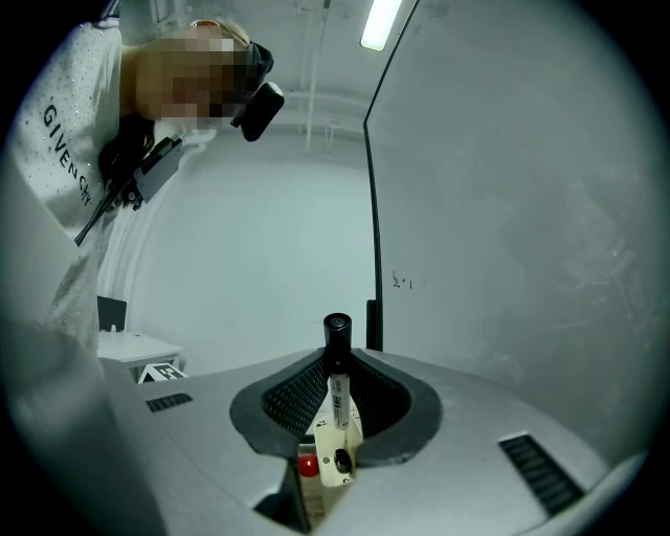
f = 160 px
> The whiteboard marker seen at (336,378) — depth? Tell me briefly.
I'd estimate 0.10 metres.
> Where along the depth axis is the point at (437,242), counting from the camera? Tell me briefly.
0.15 metres, roughly.
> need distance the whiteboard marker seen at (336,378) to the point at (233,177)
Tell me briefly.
It comes to 2.10 metres.
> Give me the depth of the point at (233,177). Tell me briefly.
Close to 1.47 metres.
